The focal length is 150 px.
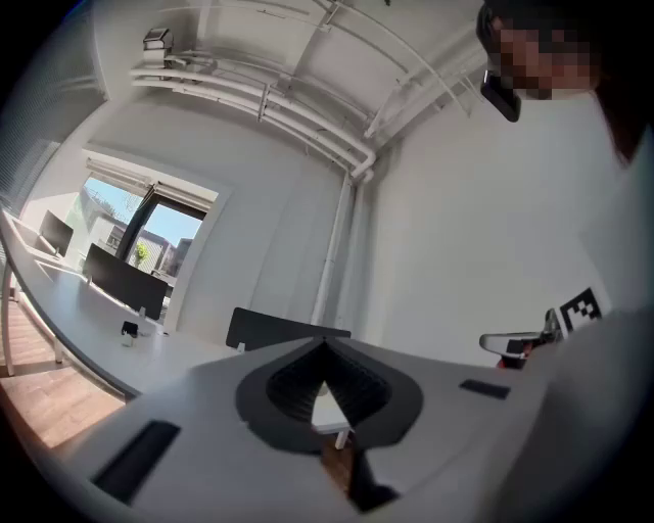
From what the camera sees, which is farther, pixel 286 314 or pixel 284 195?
pixel 284 195

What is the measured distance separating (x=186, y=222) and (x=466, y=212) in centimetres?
226.4

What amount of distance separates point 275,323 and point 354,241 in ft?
3.518

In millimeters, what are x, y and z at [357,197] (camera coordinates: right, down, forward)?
(383, -770, 1770)

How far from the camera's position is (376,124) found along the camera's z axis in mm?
1307

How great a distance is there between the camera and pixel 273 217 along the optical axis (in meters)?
1.256

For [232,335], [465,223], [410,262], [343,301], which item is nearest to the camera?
[232,335]

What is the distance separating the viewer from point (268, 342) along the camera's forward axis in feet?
2.698

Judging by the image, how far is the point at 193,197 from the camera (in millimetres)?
1071

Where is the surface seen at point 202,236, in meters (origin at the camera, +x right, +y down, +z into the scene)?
(-0.889, -0.179, 0.941)

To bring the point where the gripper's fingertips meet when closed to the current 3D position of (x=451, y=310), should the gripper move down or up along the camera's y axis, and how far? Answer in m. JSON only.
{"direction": "down", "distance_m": 0.250}

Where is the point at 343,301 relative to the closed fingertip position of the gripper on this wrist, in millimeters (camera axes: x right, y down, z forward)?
(154, 306, 1215)

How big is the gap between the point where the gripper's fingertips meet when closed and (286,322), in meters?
0.879

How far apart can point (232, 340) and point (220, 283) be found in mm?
431

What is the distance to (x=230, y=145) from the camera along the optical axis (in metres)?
1.156

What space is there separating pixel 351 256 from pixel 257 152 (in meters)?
1.412

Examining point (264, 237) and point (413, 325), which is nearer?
point (413, 325)

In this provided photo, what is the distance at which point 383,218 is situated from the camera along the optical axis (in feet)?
5.370

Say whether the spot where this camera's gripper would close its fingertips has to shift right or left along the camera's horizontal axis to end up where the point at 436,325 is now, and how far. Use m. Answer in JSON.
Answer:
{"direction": "right", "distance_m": 0.705}

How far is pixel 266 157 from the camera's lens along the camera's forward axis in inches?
51.96

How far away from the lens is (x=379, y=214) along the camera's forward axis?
5.621ft

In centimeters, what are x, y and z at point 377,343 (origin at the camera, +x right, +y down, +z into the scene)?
(43.3, 69.0, 115.9)

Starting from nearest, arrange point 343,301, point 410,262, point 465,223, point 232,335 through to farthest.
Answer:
point 232,335 < point 465,223 < point 410,262 < point 343,301

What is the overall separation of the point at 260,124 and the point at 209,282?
5.857 ft

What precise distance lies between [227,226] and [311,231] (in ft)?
2.340

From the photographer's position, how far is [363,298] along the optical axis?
1.500 m

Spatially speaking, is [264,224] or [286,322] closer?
[286,322]
